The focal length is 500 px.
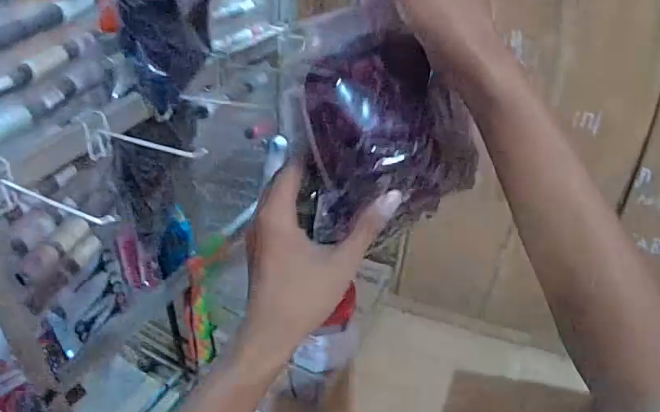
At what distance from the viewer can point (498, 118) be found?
27.9 cm

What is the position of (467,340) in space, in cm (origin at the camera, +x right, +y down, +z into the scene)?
(30.5, 29.9, 104.6)

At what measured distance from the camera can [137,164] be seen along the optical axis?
1.763ft

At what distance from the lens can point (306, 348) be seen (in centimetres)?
70.0

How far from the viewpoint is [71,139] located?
1.464 ft

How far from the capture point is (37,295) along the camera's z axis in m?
0.462

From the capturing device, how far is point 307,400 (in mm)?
786

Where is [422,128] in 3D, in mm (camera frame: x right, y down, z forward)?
(62, -50, 326)

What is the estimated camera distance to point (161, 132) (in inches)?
21.25

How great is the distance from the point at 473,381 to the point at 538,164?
0.698m

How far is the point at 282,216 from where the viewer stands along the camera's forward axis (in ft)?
1.101

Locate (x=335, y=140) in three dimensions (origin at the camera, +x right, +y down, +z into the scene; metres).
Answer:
(0.003, -0.041, 0.313)

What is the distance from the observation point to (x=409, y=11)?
10.83 inches
